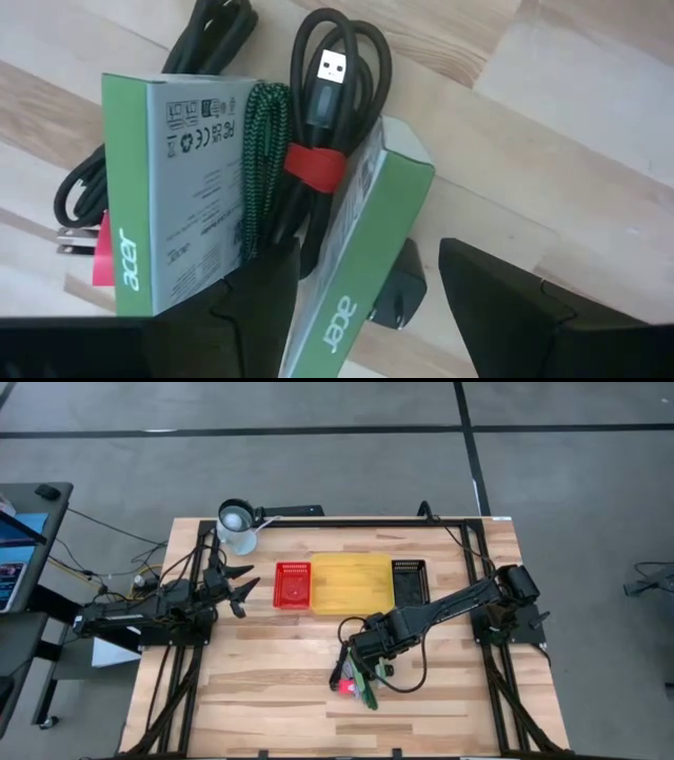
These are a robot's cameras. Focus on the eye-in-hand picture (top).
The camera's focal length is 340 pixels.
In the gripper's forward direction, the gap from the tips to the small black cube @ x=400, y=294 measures 3.4 centimetres.
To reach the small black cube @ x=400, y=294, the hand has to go right.
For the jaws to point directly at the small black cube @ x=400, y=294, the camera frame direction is down.
